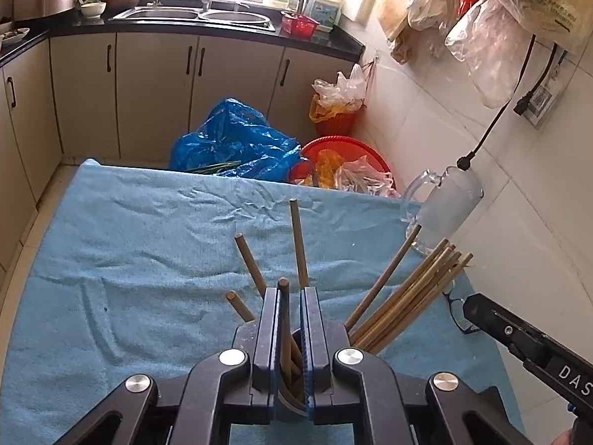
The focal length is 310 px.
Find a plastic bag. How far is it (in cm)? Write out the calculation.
Pixel: (234, 133)
Edge pixels: (190, 133), (299, 145)
Apparent size = sqrt((299 - 190)^2 + (145 - 133)^2) = 110 px
Actual size ≈ 28.1 cm
Distance = focal length * actual size / apparent size = 310 * 28.1 / 110 = 79.2 cm
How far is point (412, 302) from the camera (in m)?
0.22
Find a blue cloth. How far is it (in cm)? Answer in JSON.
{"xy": [137, 261], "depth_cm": 35.5}
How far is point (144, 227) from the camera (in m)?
0.39
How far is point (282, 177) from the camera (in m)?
0.70
